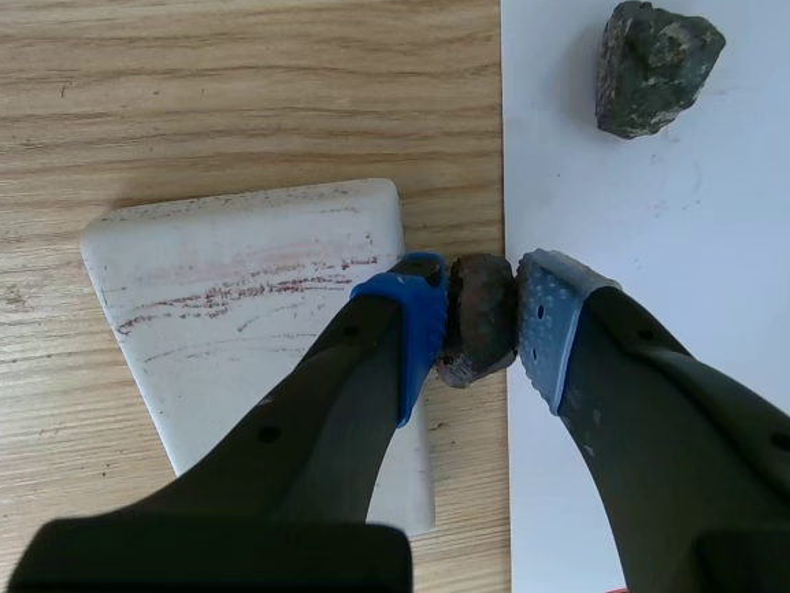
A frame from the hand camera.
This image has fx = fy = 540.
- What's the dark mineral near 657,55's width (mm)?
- 19 millimetres
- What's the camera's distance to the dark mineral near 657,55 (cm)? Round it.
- 9 centimetres
